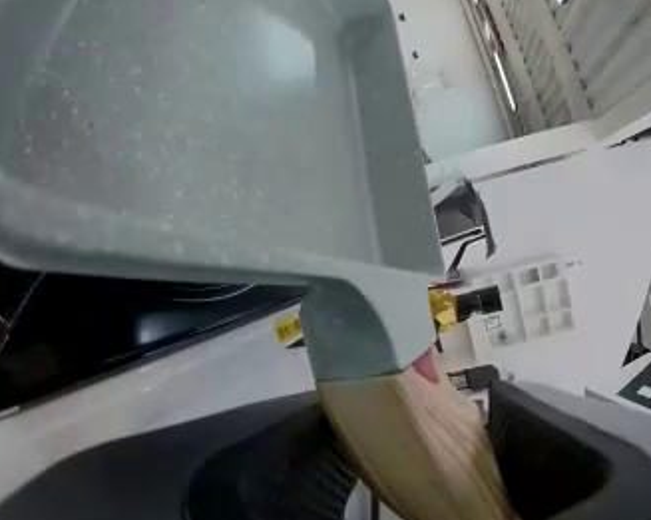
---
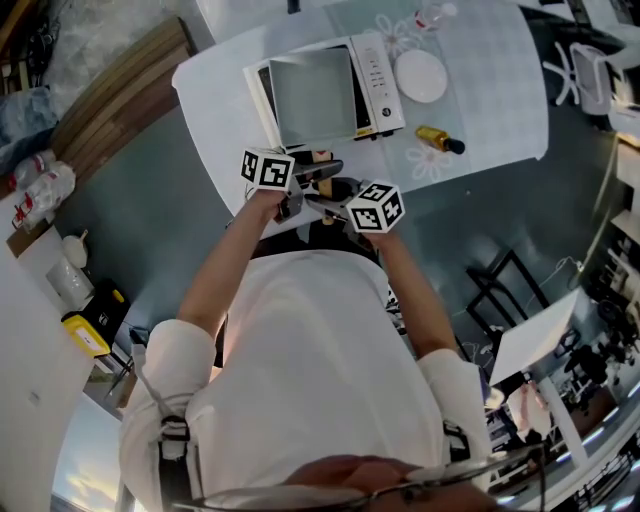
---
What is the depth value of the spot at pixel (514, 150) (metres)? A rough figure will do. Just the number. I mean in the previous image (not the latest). 2.3
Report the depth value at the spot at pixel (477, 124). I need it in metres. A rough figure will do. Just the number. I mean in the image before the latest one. 4.8
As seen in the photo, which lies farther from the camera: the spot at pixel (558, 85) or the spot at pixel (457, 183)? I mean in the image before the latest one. spot at pixel (558, 85)
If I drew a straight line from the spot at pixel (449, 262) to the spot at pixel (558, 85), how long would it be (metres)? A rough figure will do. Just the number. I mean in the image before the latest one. 3.0
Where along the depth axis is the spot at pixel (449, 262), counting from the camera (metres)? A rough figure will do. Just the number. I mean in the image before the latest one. 2.4
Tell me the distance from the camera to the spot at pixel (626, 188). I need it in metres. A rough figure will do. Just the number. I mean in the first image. 2.4
